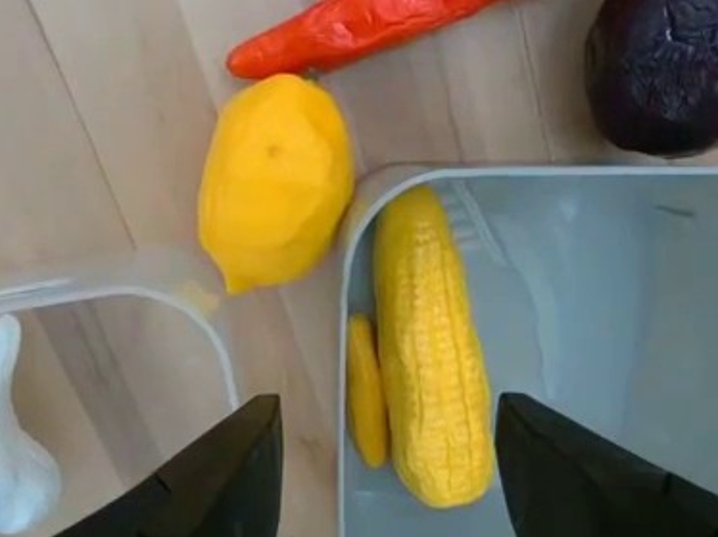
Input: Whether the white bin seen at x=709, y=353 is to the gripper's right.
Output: Yes.
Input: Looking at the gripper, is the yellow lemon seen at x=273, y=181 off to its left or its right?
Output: Left.
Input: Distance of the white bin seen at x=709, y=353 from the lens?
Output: Approximately 209 mm.
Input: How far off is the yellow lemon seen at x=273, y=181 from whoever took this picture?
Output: Approximately 178 mm.
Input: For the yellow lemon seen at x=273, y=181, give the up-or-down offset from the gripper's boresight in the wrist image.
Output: Up by 30 mm.
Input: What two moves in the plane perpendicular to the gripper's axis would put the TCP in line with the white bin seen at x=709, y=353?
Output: Right by 118 mm and down by 29 mm.
